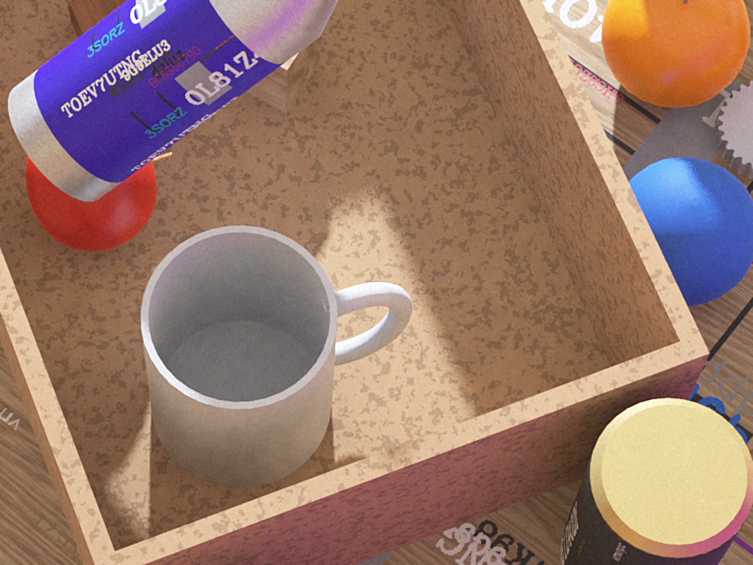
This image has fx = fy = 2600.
(1) At what distance from the camera does pixel x=351, y=389 appear, in centimetres? Round it. Say it as you would aloud.
Solution: One hundred sixteen centimetres
(2) Along the viewing direction, how far away is the ball seen at x=698, y=224, in centimetres? Round it. Say it as you would aloud.
Solution: One hundred thirteen centimetres
(3) What distance is the can seen at x=661, y=489 from the camera at, in centimetres? Round it. Say it as you would aloud.
Solution: One hundred three centimetres
(4) If I'm looking through this camera, how far away is the mug seen at x=250, y=348, in centimetres? Round it. Say it as you would aloud.
Solution: One hundred sixteen centimetres
(5) Let me check the distance from the can seen at x=661, y=489 to the mug seen at x=250, y=348. Measure in centimetres. Round it. Say it as you would aloud.
Solution: Twenty-two centimetres
(6) Tell me the distance between the camera and pixel x=283, y=558. Measure in centimetres. Round it. Say it as you would aloud.
Solution: One hundred eight centimetres
(7) Depth of pixel x=425, y=84 from the viewer, in centimetres? Round it. Say it as you would aloud.
Solution: One hundred twenty-two centimetres
